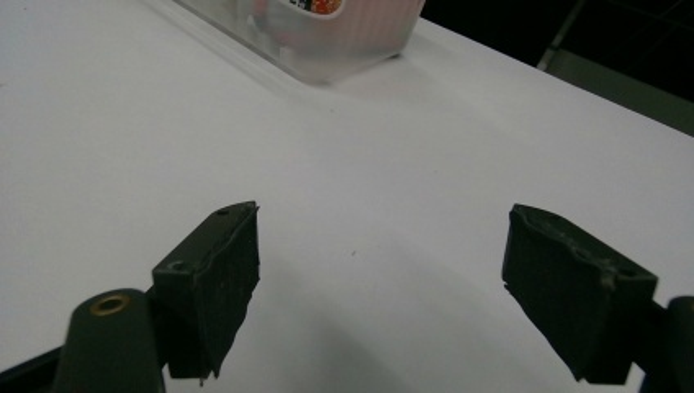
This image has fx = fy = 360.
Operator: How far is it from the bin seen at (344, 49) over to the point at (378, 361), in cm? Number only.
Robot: 21.0
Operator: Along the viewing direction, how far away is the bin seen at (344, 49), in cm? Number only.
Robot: 25.7
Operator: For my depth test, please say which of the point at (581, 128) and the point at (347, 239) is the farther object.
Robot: point at (581, 128)
